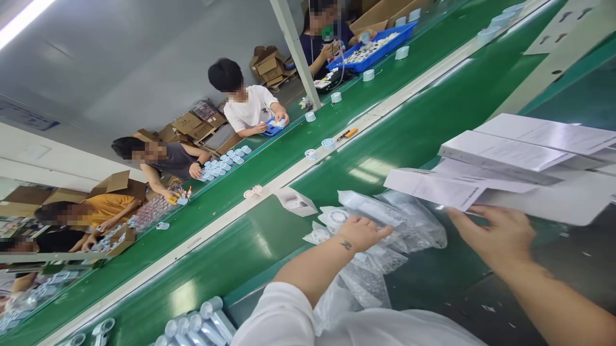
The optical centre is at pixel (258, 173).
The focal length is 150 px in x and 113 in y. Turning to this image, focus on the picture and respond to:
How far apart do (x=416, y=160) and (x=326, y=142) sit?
36.2 centimetres

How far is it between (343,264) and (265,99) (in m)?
1.278

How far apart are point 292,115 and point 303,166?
2.036 ft

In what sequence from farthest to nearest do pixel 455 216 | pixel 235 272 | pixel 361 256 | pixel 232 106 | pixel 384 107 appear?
1. pixel 232 106
2. pixel 384 107
3. pixel 235 272
4. pixel 361 256
5. pixel 455 216

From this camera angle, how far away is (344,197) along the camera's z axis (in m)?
0.479

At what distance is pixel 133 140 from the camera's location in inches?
40.74

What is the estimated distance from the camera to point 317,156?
75.0cm

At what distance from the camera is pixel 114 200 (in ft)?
4.746

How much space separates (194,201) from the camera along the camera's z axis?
1048mm

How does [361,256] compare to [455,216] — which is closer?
[455,216]

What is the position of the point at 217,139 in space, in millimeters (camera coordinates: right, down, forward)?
(-559, -621, 2056)

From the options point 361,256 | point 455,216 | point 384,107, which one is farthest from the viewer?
point 384,107

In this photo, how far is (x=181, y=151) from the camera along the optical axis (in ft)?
4.278

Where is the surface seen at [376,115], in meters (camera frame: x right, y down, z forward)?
(0.585, -0.386, 0.748)

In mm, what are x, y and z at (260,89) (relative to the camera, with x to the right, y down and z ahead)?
(16, -820, 1107)

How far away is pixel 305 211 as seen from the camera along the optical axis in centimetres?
57.5

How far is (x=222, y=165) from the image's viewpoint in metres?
1.053

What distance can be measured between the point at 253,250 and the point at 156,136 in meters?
3.827

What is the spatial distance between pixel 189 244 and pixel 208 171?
23.58 inches

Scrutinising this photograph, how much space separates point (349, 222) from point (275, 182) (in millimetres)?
400

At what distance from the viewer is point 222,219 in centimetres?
82.8

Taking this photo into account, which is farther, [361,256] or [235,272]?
[235,272]
